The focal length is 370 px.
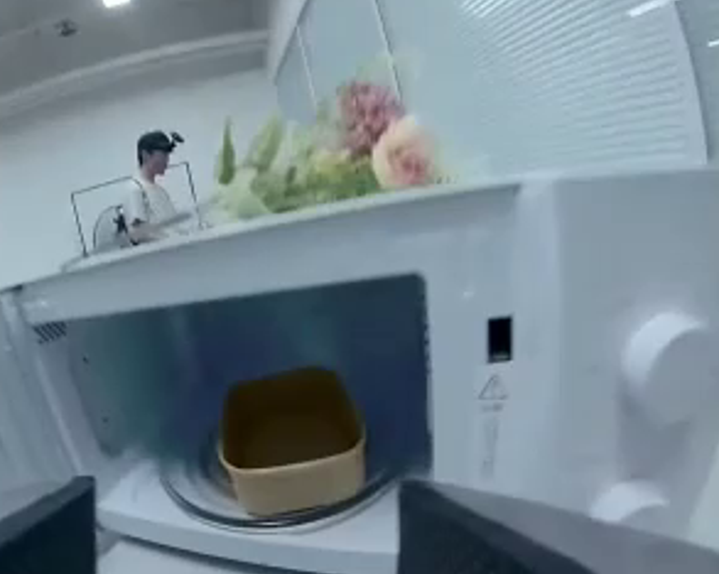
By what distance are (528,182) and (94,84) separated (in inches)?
172.24

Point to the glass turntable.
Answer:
[192,496]

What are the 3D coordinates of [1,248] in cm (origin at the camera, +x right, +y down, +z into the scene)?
(-389.0, -51.7, 286.6)

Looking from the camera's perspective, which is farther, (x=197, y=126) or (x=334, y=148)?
(x=197, y=126)

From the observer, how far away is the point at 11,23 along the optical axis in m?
2.293

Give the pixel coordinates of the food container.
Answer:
(293, 437)

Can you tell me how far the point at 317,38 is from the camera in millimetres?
2291

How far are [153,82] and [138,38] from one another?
1.641ft

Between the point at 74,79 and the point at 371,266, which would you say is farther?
the point at 74,79

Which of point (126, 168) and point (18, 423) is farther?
point (126, 168)

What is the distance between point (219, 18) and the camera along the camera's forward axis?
3.269m

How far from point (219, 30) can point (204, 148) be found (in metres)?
1.284

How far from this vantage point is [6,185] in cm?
282.7

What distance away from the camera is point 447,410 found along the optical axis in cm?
18.5

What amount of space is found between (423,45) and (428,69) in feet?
0.332

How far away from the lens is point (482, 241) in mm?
164

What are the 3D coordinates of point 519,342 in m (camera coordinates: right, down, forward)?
(0.072, 0.023, 0.169)

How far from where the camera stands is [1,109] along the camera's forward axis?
2519mm

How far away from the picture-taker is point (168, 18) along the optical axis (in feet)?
10.089
